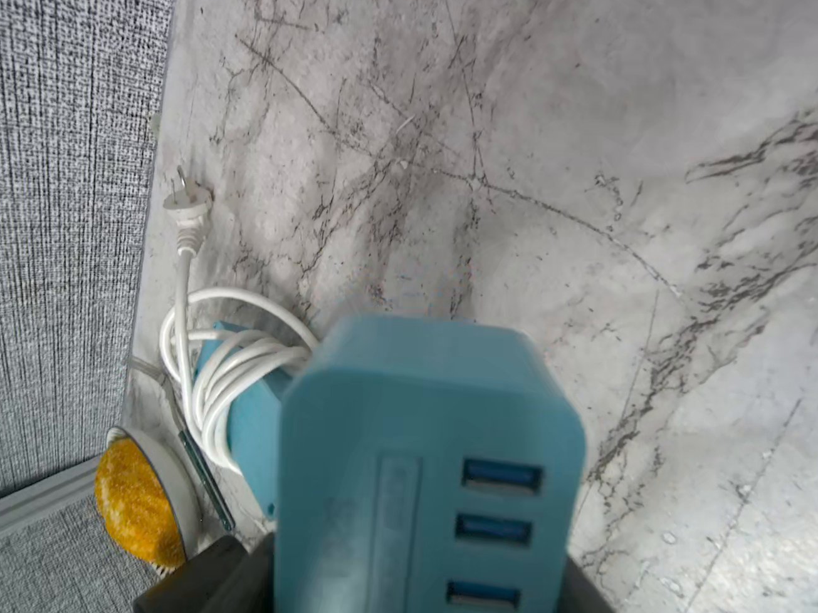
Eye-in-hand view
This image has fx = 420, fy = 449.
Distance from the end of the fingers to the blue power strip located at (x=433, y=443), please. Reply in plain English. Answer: 4.0 centimetres, roughly.
